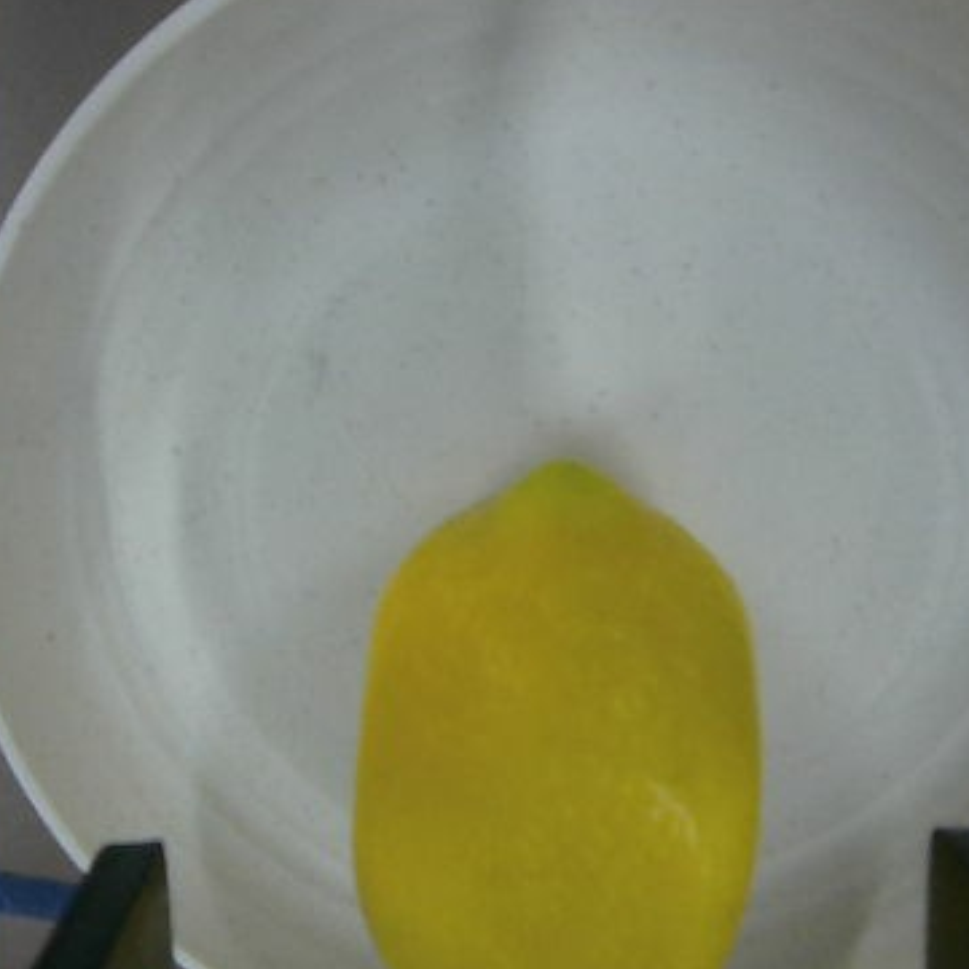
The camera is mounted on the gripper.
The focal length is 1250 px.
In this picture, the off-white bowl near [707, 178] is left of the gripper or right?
Right, I think.
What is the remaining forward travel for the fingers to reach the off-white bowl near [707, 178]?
3.5 centimetres along the approach axis.
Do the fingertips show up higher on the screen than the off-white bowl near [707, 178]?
No.
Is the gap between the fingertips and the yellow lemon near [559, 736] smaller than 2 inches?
Yes
